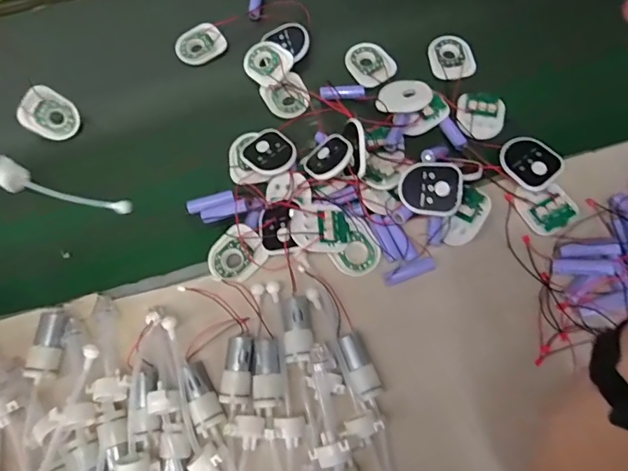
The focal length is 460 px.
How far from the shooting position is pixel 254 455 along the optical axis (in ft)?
1.331

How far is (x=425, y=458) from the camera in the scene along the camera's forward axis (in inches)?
15.84

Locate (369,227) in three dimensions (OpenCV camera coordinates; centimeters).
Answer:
(5.5, -0.8, 45.5)

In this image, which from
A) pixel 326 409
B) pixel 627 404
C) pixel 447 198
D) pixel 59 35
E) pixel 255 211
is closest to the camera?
pixel 627 404

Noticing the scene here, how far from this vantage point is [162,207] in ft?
2.153

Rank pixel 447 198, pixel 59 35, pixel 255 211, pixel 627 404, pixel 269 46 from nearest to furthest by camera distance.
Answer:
pixel 627 404
pixel 447 198
pixel 255 211
pixel 269 46
pixel 59 35

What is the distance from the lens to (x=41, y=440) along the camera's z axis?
40.1 centimetres

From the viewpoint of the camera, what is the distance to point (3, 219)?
1.803ft

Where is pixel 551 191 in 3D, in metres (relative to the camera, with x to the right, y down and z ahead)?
(0.238, -0.044, 0.456)

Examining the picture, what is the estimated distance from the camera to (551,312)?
429 millimetres

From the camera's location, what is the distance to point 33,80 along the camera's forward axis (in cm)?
58.7

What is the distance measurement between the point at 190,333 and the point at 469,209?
289mm

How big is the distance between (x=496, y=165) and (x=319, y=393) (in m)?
0.288

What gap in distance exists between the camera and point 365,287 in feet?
1.452

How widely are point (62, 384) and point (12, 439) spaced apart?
58 millimetres

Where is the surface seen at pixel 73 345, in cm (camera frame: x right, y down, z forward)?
(-22.0, 10.1, 43.3)

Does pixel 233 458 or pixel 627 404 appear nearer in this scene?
pixel 627 404

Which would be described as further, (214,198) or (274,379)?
(214,198)

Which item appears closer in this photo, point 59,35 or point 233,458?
point 233,458

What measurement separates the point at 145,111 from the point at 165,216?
14.7 cm

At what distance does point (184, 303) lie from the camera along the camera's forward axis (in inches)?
17.78

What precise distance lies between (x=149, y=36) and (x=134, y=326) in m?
0.411

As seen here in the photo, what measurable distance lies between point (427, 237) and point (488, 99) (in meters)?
0.189
